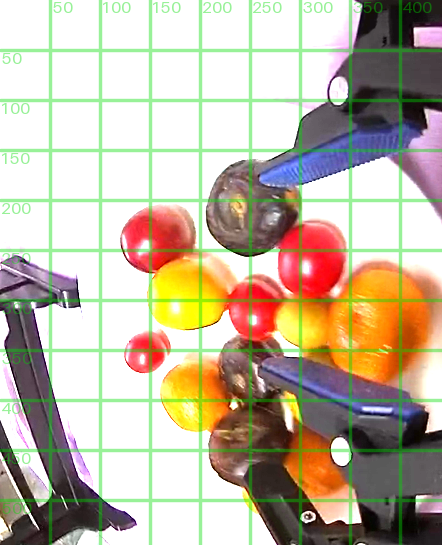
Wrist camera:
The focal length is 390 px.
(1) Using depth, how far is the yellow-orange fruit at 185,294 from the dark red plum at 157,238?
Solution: approx. 3.5 cm
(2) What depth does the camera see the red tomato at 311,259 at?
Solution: approx. 15.0 cm
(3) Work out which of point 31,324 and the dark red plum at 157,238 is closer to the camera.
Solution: the dark red plum at 157,238
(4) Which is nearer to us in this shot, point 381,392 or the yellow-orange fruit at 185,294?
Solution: point 381,392
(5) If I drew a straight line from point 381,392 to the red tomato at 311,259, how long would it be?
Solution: approx. 7.4 cm
